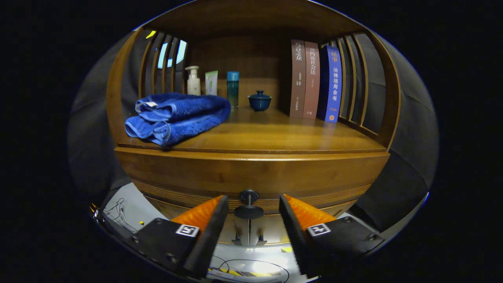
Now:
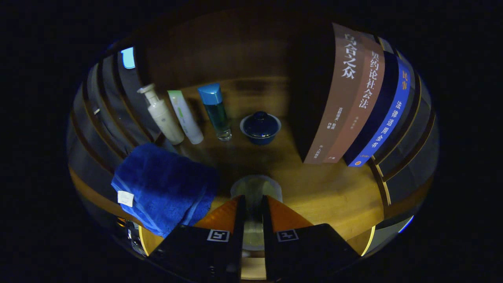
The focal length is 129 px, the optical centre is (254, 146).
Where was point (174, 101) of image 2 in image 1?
[208, 77]
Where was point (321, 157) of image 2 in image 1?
[301, 110]
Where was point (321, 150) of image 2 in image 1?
[298, 102]
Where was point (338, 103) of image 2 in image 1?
[298, 71]
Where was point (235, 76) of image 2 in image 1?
[245, 76]
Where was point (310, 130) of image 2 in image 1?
[289, 93]
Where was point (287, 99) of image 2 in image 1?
[277, 93]
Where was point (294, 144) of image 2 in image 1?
[282, 112]
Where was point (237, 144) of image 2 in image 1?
[244, 111]
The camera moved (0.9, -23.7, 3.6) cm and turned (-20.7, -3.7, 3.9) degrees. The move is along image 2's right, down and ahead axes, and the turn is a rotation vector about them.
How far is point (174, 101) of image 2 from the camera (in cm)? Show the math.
Same point in image 1: (208, 77)
Lens distortion: too large to triangulate
Estimated depth ≈ 19.4 cm
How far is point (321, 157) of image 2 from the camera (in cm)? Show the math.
Same point in image 1: (301, 110)
Lens distortion: too large to triangulate
Estimated depth ≈ 20.2 cm
